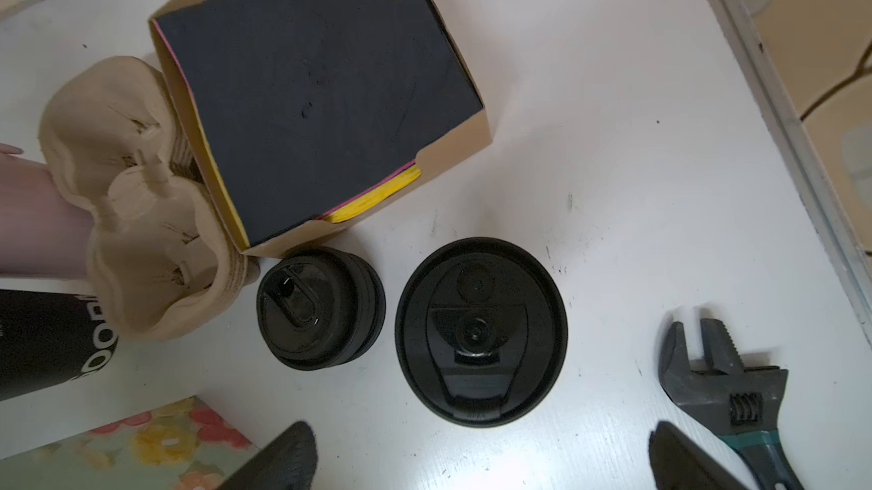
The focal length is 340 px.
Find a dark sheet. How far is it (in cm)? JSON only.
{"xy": [328, 79], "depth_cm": 26.3}
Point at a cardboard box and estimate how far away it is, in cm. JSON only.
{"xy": [469, 136], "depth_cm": 26.4}
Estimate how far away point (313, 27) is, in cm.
27.0
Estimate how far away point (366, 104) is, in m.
0.256
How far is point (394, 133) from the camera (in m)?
0.250
